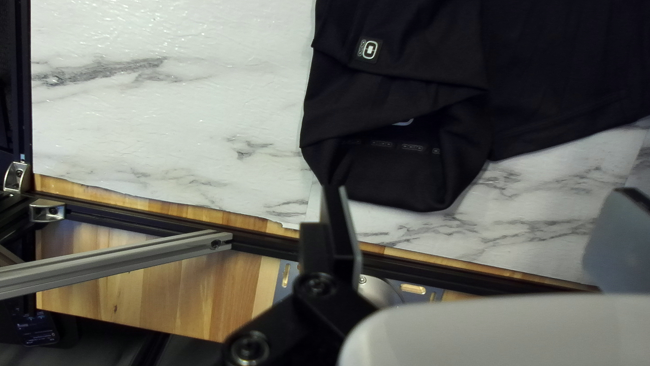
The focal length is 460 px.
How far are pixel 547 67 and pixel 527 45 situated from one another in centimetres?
2.9

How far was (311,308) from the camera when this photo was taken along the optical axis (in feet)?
0.327

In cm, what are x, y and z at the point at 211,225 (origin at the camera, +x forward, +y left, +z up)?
(49.6, 12.6, -4.8)

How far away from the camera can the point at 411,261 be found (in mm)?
515

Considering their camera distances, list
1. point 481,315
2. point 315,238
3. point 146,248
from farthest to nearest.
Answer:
point 146,248
point 315,238
point 481,315

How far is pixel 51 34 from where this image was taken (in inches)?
17.07

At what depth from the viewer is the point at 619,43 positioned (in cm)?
44.5

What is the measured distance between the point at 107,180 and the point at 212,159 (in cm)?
12.1

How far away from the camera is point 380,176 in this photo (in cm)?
47.6

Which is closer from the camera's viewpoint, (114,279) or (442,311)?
(442,311)

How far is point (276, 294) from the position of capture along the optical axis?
0.529m

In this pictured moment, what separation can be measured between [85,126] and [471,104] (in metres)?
0.387

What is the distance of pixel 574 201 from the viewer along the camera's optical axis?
49.5 cm

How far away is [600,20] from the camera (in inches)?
17.32

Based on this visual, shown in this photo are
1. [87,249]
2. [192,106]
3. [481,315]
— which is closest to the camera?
[481,315]

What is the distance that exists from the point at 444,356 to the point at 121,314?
0.557 m

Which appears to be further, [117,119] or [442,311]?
[117,119]

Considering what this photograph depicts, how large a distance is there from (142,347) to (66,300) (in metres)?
0.442

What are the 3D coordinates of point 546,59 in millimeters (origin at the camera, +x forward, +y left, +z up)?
(449, -203, 114)

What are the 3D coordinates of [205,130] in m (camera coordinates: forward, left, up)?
(0.466, 0.124, 0.054)

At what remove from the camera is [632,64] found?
44.9cm

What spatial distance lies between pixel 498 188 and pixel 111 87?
16.13 inches
